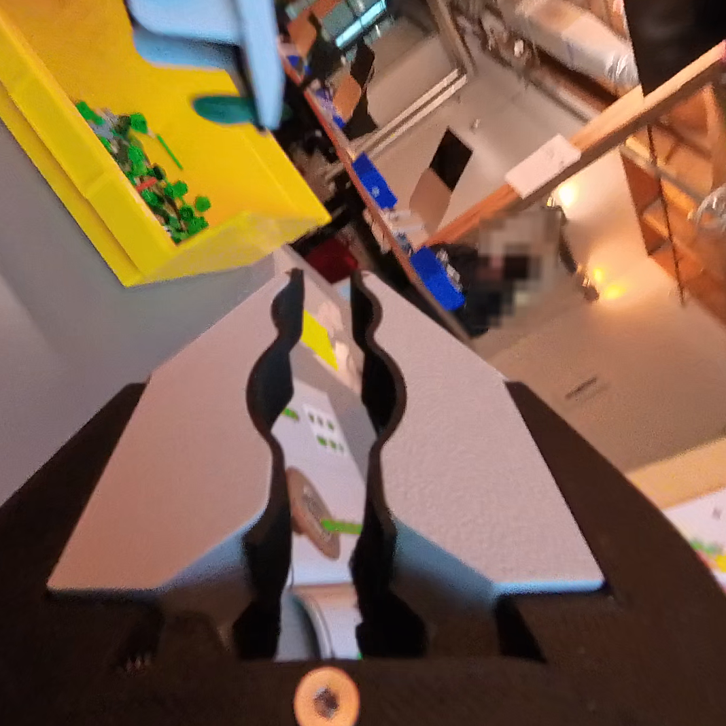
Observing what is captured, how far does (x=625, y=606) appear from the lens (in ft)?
0.216

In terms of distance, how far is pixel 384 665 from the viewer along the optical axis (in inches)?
2.21

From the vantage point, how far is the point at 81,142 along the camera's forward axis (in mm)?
316

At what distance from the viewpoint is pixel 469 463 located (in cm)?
8.2

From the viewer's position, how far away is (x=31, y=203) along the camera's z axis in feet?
1.049

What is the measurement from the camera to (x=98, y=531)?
70 millimetres

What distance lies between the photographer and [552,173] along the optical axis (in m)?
3.582

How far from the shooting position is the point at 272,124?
0.251 m

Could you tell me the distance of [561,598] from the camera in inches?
2.62

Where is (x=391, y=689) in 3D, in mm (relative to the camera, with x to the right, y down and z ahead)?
(2, 30, 54)
